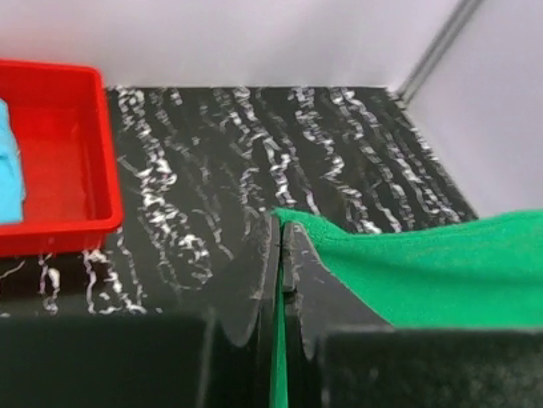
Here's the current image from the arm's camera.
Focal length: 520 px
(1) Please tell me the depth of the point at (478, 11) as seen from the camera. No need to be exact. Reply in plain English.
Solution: 40 inches.
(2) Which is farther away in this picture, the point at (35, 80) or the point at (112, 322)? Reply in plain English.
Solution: The point at (35, 80), by depth.
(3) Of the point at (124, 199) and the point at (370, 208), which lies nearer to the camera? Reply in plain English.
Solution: the point at (124, 199)
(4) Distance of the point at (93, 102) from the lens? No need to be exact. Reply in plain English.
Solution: The camera is 30 inches from the point at (93, 102).
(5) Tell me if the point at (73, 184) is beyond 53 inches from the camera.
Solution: no
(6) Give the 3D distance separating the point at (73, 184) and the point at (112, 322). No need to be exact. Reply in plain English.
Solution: Around 29 inches.
